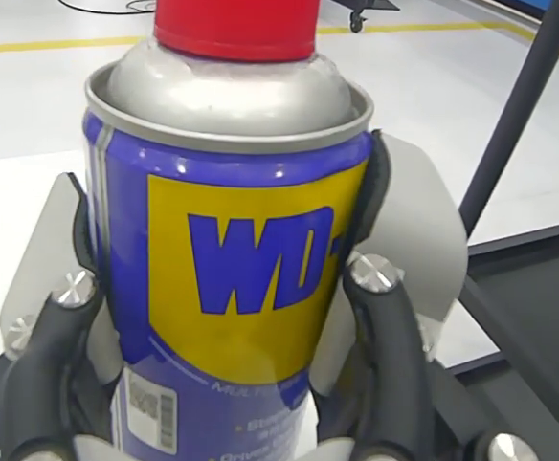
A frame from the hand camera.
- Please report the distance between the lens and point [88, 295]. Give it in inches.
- 3.2 in or so.
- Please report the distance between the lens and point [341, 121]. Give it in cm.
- It's 8.9 cm away.
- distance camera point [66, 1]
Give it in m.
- Point [66, 1] sits about 2.384 m away.
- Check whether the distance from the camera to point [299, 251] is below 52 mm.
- No.
